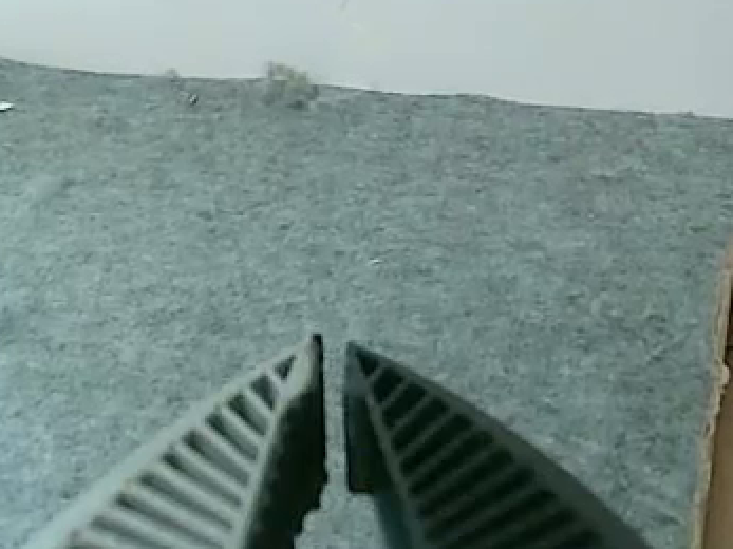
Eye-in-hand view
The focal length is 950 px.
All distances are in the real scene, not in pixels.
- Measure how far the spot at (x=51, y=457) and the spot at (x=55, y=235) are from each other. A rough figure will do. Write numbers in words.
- fourteen centimetres
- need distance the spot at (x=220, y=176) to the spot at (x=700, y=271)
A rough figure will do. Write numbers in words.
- twenty-five centimetres
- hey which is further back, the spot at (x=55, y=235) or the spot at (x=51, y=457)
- the spot at (x=55, y=235)
